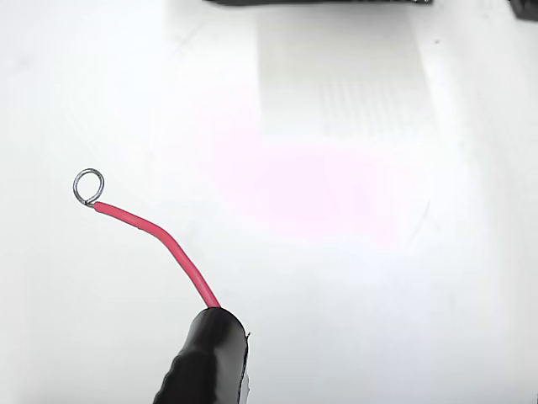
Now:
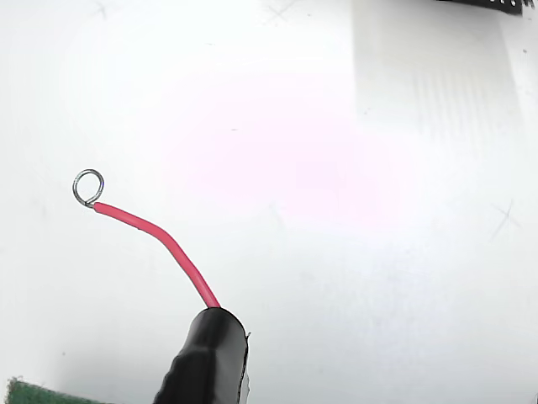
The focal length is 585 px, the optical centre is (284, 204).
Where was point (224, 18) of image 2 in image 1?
[131, 53]
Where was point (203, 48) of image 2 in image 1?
[113, 86]
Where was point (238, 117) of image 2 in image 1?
[150, 150]
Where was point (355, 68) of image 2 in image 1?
[259, 86]
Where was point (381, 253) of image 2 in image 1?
[297, 268]
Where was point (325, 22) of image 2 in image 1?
[228, 43]
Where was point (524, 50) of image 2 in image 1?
[437, 41]
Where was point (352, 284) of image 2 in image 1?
[271, 301]
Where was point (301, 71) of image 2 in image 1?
[206, 96]
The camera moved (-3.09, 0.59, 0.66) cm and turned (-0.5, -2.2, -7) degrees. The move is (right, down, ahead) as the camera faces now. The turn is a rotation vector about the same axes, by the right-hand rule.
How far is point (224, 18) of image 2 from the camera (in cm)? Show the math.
Same point in image 1: (131, 53)
Lens distortion: too large to triangulate
Estimated depth: about 31.4 cm
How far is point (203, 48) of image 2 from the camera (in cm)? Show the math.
Same point in image 1: (113, 86)
Lens distortion: too large to triangulate
Estimated depth: about 30.6 cm
